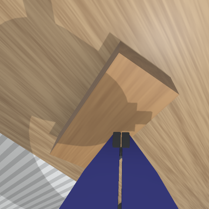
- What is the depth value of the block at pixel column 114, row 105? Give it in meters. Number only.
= 0.125
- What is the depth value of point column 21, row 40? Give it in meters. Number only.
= 0.133
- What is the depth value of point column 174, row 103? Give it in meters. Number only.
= 0.151
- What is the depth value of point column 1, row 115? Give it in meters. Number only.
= 0.189
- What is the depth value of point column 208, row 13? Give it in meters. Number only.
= 0.103
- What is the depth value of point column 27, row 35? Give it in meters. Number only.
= 0.130
